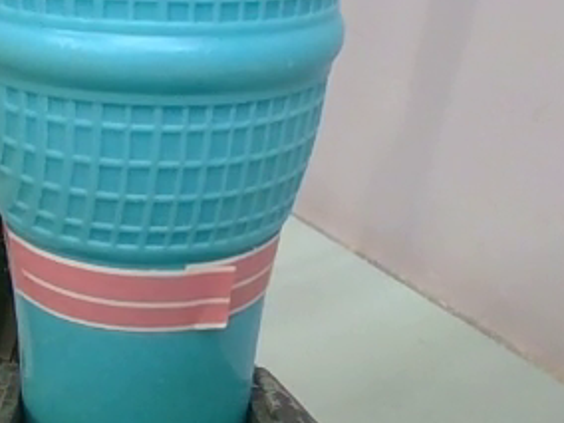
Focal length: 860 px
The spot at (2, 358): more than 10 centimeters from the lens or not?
yes
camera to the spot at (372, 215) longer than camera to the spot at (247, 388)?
yes
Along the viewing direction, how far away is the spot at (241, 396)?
about 10.8 centimeters
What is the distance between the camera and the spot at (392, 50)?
about 77.5 centimeters
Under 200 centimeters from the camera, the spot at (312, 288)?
yes
